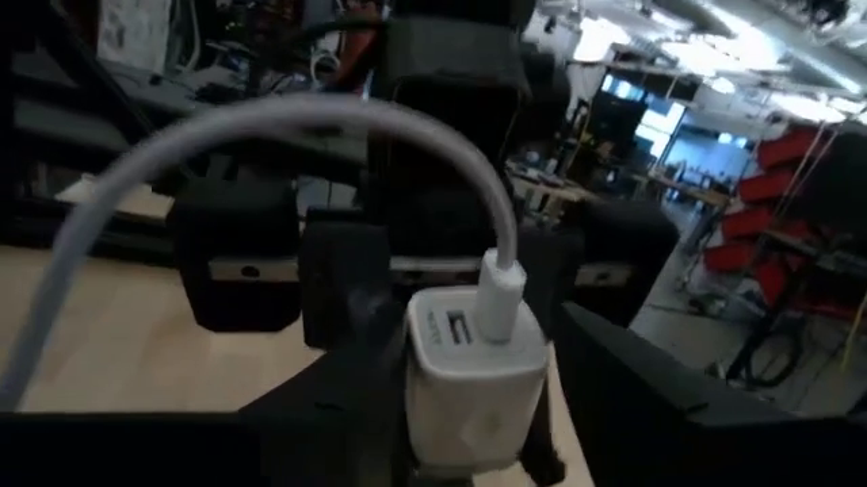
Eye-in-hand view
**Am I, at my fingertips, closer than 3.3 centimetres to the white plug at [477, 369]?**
Yes

